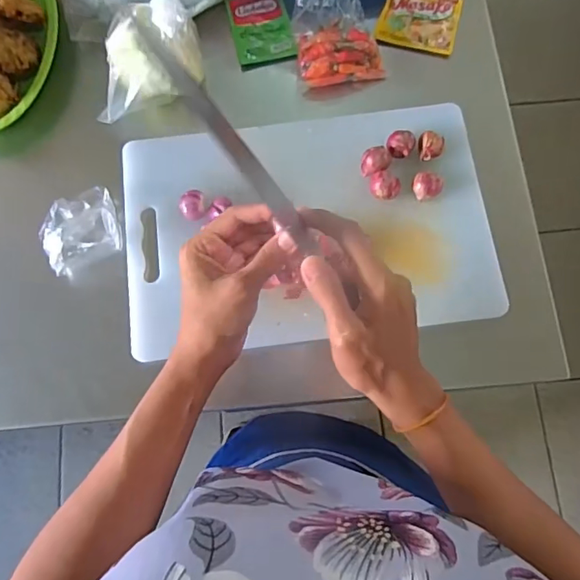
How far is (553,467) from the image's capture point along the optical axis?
1221 mm

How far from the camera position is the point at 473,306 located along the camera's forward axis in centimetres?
47.2

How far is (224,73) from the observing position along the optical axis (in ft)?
1.861

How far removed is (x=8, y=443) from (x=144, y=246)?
101.5 centimetres

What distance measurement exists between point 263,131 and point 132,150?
133 mm

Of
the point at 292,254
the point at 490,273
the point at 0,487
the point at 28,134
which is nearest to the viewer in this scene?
the point at 292,254

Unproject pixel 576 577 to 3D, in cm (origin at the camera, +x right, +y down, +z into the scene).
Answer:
(17.5, 17.6, 31.0)

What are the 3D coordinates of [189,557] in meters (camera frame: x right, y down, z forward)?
(-0.043, 0.115, 0.219)

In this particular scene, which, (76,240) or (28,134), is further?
(28,134)

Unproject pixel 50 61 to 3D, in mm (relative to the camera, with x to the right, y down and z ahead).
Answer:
(-254, -242, 537)

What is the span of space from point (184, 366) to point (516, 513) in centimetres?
23.2

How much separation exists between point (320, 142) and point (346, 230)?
0.226 metres

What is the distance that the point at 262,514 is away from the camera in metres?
0.251

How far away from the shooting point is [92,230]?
499mm

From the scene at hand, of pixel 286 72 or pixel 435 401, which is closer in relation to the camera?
pixel 435 401

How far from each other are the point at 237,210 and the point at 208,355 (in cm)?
10.4

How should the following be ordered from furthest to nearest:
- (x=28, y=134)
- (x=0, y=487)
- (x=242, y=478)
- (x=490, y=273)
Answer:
1. (x=0, y=487)
2. (x=28, y=134)
3. (x=490, y=273)
4. (x=242, y=478)

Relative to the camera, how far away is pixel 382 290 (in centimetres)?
31.4

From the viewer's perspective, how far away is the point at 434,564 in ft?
0.710

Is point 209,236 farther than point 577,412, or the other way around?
point 577,412

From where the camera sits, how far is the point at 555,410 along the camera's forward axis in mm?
1251

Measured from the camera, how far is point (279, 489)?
29.8 centimetres

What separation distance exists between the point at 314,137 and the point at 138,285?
0.231m
